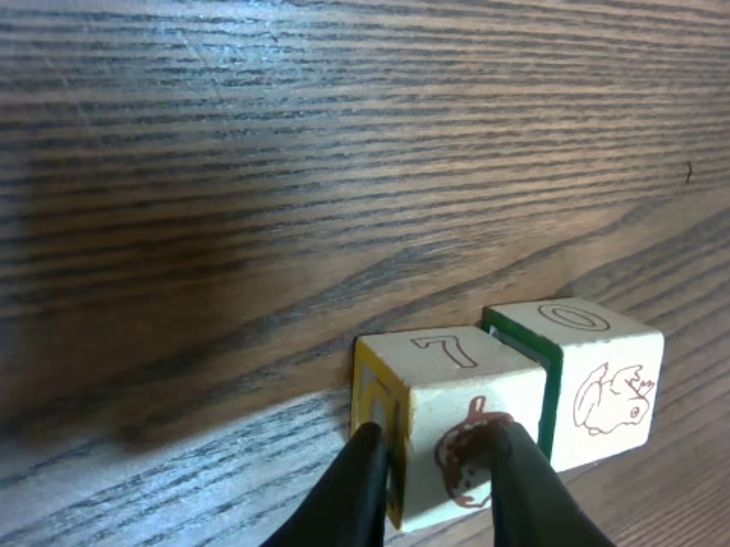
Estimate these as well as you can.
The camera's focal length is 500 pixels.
Q1. am I lined up on the animal block seen at (443, 382) to within 0.032 meters
A1. Yep

